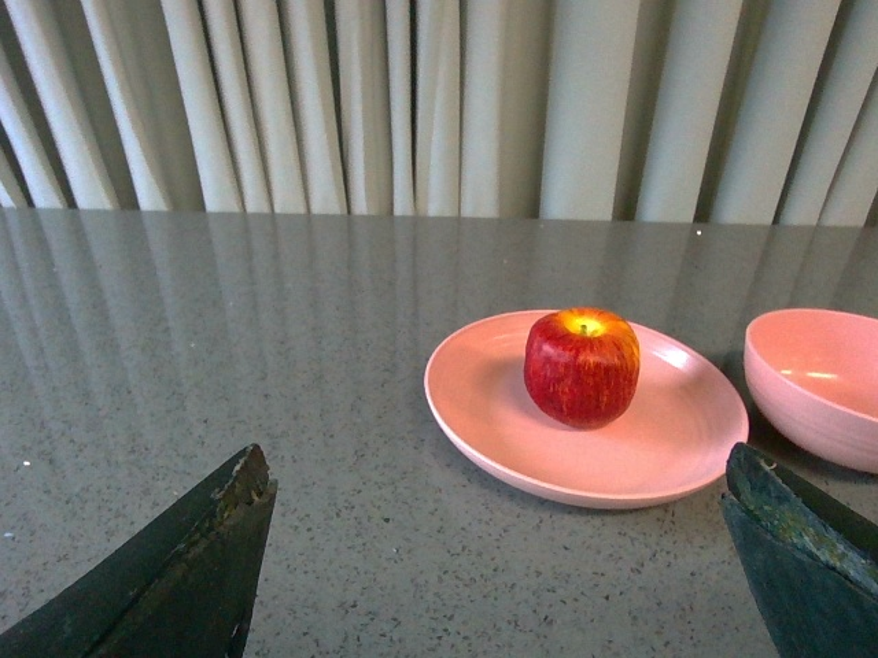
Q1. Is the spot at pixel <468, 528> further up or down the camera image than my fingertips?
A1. Down

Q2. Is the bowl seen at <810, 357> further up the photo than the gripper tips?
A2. Yes

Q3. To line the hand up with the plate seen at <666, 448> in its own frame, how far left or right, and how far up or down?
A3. Right 0.126 m and down 0.150 m

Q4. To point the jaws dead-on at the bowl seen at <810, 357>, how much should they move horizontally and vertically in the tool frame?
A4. Right 0.250 m and down 0.131 m

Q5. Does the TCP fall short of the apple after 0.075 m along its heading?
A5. Yes

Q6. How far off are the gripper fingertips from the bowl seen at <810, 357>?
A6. Approximately 0.371 m

